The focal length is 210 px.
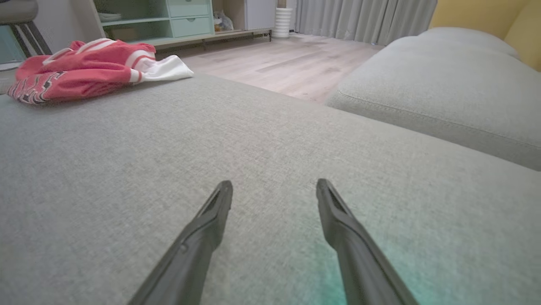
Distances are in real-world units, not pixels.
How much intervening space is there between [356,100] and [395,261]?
37.9cm

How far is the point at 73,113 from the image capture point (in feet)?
0.717

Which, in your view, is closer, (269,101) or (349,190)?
(349,190)

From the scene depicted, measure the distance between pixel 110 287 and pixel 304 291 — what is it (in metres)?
0.085

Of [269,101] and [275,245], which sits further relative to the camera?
[269,101]

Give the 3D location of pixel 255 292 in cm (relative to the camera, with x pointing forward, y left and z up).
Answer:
(8.8, 0.6, -5.2)

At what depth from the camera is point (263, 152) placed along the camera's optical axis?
0.541 ft

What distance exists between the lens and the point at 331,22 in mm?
3174

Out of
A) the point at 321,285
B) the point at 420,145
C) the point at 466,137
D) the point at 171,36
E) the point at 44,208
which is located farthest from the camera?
the point at 171,36

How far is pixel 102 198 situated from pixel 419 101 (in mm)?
472

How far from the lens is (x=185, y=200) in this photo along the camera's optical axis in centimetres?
12.5

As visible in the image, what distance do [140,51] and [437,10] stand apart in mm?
2764

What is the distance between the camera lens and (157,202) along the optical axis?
0.124 meters

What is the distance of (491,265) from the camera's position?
0.097 m

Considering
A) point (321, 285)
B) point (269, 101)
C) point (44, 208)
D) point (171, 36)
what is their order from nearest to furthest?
point (321, 285) → point (44, 208) → point (269, 101) → point (171, 36)

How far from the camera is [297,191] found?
0.132 meters

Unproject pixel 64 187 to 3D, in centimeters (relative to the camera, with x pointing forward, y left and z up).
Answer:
(13.5, 13.8, -1.3)

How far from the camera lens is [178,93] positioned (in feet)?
0.892

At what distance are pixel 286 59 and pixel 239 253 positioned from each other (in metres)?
2.245

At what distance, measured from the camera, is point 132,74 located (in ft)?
0.864

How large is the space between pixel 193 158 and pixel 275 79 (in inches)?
59.90

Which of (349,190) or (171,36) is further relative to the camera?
(171,36)

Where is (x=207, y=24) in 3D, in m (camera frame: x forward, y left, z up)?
(1.985, 0.616, 1.402)
